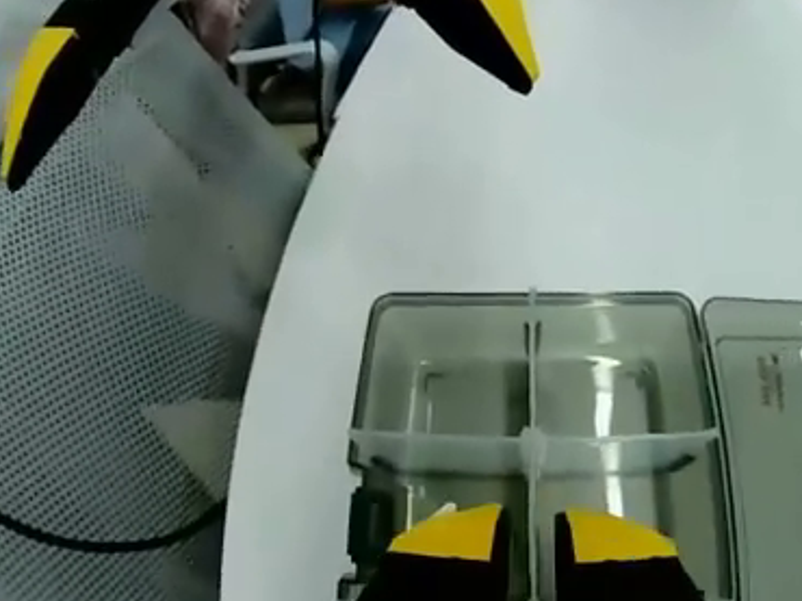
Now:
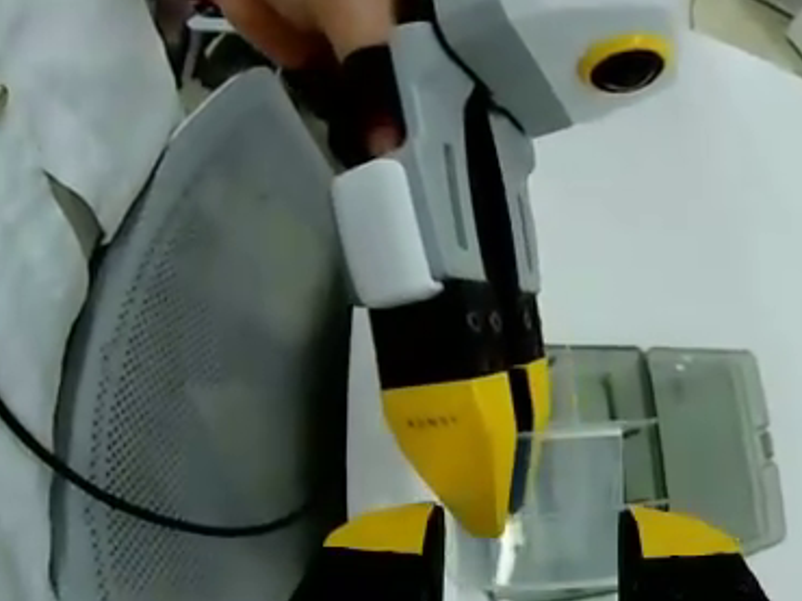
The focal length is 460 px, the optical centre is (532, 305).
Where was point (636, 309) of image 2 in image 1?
[700, 258]
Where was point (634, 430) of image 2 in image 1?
[687, 456]
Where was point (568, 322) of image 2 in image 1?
[583, 281]
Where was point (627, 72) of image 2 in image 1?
moved
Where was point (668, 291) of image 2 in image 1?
[752, 232]
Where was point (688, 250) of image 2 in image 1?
[777, 179]
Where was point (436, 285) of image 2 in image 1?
moved
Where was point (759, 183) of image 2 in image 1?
out of view
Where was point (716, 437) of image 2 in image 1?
out of view
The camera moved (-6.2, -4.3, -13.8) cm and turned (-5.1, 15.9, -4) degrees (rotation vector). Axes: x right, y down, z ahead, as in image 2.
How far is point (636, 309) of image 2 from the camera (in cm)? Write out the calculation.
In image 1: (700, 258)
Lens distortion: too large to triangulate
Estimated depth ≈ 37.3 cm
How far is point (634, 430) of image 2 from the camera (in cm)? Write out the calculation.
In image 1: (687, 456)
Lens distortion: too large to triangulate
Estimated depth ≈ 29.9 cm
